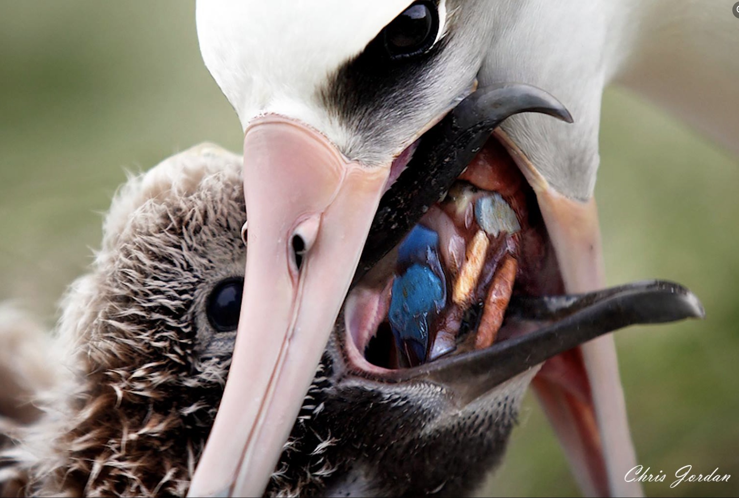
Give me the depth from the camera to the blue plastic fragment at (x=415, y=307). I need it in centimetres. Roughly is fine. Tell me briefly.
About 36 centimeters.
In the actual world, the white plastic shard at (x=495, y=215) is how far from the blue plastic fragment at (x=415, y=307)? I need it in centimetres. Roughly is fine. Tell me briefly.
roughly 4 centimeters
